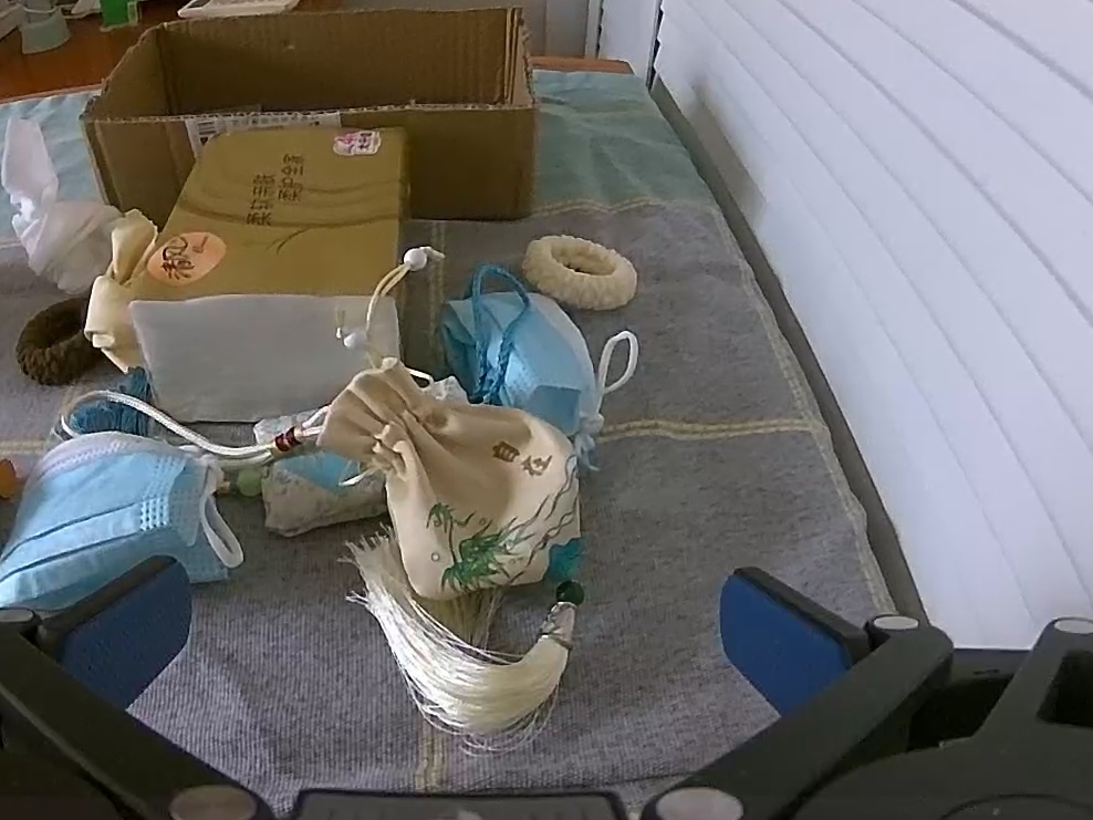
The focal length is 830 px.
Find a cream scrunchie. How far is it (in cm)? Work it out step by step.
Pixel: (575, 271)
Endpoints: (524, 254), (635, 292)
Apparent size = √((635 - 524)² + (292 - 254)²) = 117 px
True size ≈ 4.8 cm
Distance = focal length × true size / apparent size = 830 × 4.8 / 117 = 34.1 cm
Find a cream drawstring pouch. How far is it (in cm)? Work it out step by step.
Pixel: (483, 486)
Endpoints: (320, 445), (579, 546)
Apparent size = √((579 - 320)² + (546 - 445)²) = 278 px
True size ≈ 8.1 cm
Distance = focal length × true size / apparent size = 830 × 8.1 / 278 = 24.2 cm
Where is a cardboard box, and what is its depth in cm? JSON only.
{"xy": [440, 76], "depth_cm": 47.7}
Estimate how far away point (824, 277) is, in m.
0.335
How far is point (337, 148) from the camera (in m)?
0.341
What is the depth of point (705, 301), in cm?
34.8
